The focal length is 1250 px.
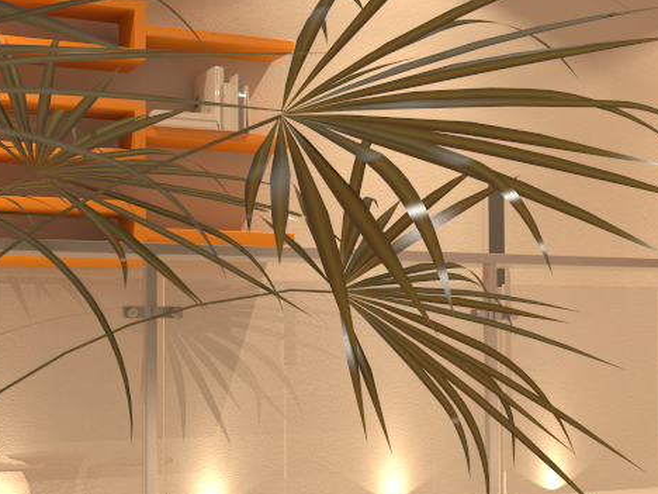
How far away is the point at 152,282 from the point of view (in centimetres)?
313

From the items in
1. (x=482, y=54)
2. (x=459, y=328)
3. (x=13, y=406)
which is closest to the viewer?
(x=13, y=406)

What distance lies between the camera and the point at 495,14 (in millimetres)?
5303

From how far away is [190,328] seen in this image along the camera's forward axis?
3138 millimetres

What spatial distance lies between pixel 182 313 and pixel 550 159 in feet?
5.38

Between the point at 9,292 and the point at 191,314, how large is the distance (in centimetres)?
46

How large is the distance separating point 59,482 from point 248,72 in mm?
2234

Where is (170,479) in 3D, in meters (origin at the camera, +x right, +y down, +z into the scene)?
(-0.39, 0.58, 3.09)

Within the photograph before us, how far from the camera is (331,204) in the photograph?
4915 millimetres

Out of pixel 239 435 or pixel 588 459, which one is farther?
pixel 588 459

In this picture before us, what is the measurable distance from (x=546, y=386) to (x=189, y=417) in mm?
1079

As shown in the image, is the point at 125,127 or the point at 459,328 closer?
the point at 125,127

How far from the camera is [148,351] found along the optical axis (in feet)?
10.2

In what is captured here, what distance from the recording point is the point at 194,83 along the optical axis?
4.69 metres

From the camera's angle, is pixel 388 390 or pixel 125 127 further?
pixel 388 390

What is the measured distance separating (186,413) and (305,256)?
606 mm

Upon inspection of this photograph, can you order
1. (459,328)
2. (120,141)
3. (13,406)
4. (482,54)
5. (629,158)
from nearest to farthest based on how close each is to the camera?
(629,158) → (13,406) → (459,328) → (120,141) → (482,54)

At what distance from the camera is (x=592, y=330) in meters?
3.66

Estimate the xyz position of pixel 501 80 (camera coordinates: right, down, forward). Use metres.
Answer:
(0.73, -0.70, 5.29)

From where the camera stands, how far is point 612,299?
370cm

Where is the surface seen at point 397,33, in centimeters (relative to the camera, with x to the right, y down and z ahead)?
(28, -86, 510)

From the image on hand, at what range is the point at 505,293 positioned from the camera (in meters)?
3.54

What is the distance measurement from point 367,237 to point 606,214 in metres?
4.06
